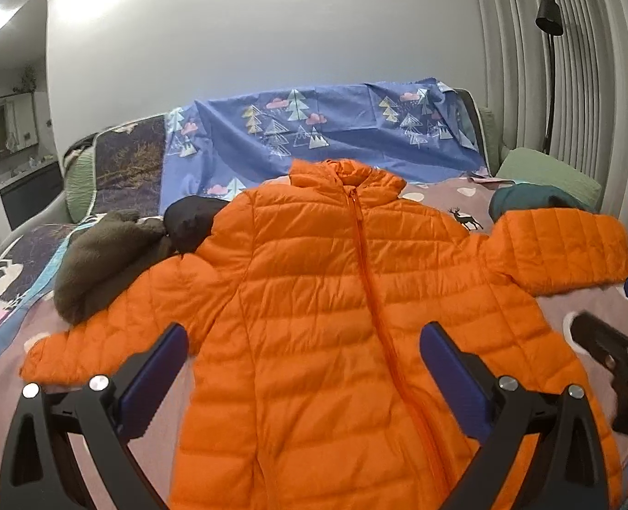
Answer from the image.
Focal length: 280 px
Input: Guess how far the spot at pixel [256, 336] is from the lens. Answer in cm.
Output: 29.7 cm.
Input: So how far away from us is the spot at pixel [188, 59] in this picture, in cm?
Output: 105.6 cm.
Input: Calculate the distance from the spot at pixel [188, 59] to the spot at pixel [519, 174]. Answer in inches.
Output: 65.6 in.
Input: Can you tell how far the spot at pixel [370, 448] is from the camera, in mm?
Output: 178 mm.
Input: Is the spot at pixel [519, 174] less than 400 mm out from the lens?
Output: No.
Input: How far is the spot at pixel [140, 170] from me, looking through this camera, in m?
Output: 1.076 m.
